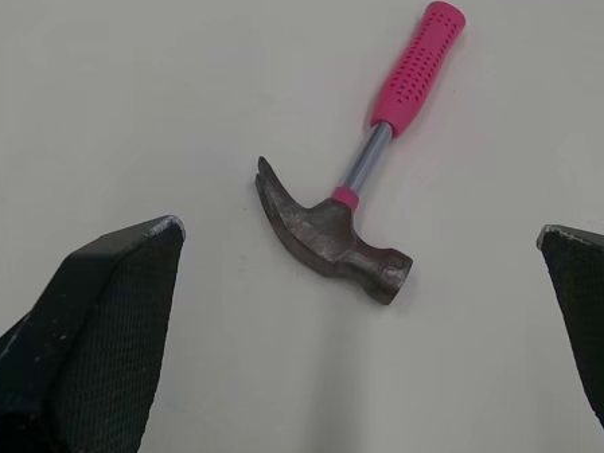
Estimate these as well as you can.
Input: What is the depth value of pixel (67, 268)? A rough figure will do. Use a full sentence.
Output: Pixel (67, 268) sits 7cm from the camera.
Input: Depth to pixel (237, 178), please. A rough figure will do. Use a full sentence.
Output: The distance from the camera to pixel (237, 178) comes out to 21cm.
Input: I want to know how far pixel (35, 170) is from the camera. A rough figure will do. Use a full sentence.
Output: The distance from the camera to pixel (35, 170) comes out to 20cm.
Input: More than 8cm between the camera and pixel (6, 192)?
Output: Yep.
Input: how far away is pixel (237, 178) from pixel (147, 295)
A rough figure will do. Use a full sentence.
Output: distance from pixel (147, 295) to pixel (237, 178) is roughly 13cm
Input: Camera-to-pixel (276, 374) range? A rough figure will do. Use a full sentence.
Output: Pixel (276, 374) has a depth from the camera of 18cm.
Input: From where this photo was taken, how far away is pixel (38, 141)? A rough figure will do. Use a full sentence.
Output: The distance from the camera to pixel (38, 141) is 21cm.
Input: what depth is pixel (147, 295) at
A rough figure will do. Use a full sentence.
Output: Pixel (147, 295) sits 8cm from the camera.
